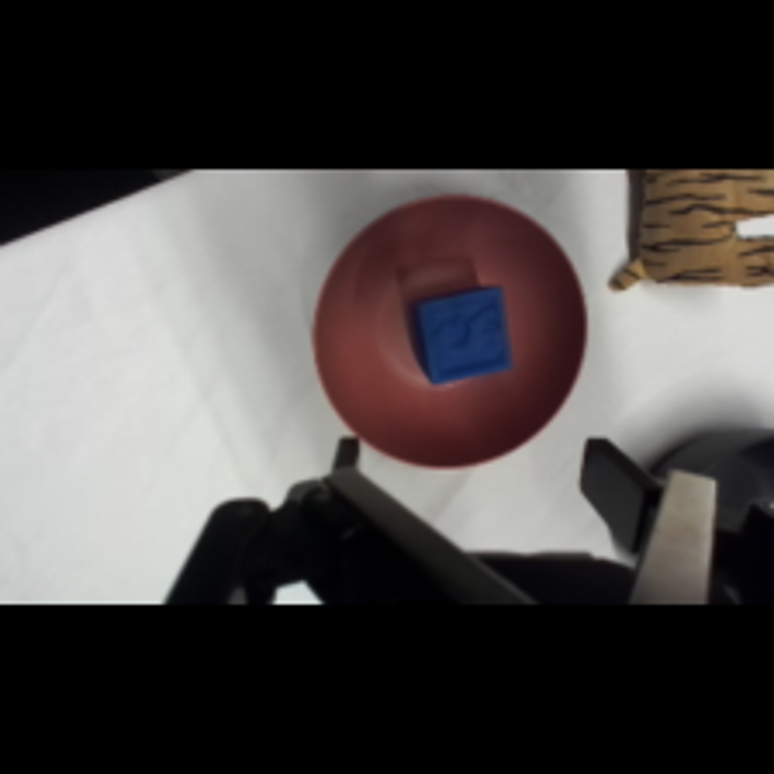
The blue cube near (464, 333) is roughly 5.9cm across.
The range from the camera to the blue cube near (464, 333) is 27.5cm.
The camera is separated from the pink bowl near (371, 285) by 30.5cm.
